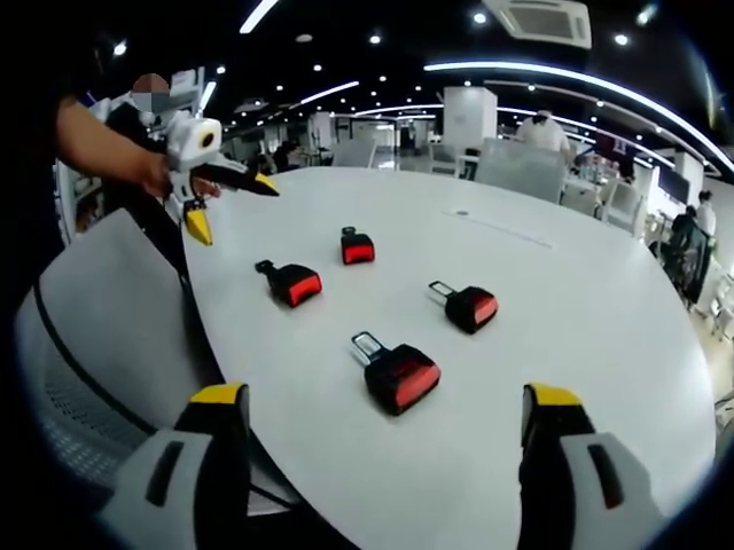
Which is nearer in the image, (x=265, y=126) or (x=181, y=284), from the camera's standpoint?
(x=181, y=284)

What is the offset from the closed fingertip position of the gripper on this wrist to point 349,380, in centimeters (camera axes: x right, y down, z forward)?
(-2.7, 2.6, 7.6)

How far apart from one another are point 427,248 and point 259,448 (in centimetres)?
38.3

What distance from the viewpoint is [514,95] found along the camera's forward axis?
3625 millimetres

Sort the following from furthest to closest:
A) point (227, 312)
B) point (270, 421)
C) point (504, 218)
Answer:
1. point (504, 218)
2. point (227, 312)
3. point (270, 421)

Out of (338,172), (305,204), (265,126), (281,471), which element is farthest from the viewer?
(265,126)

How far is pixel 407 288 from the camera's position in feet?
1.039

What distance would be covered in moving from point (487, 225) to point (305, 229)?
42.5cm

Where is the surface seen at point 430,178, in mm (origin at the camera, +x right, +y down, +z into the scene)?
(268, -505, 1085)

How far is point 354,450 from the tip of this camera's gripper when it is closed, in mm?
69

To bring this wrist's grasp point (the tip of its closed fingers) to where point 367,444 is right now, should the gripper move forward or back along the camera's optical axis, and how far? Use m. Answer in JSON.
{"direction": "forward", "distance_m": 0.026}

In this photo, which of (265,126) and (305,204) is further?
(265,126)

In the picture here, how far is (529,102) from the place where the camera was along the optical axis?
12.054ft

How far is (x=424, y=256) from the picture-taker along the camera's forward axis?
393 mm

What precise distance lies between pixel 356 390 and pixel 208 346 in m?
0.198

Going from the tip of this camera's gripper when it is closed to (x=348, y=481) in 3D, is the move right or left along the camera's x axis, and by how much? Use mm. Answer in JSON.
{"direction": "left", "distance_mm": 23}

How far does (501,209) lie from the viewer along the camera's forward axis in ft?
2.167

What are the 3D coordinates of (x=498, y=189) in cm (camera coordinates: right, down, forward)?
(56.0, -42.2, 95.2)

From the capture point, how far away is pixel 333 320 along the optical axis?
269mm

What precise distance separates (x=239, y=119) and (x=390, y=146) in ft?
14.293

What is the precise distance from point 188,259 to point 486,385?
0.591m

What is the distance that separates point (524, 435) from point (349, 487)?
122mm

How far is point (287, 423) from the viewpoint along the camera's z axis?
16.4 cm

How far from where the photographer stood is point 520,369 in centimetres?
19.7

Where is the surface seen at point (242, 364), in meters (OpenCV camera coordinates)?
(-0.135, 0.085, 0.211)

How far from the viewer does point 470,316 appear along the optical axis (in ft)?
0.763

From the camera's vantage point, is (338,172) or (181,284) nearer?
(181,284)
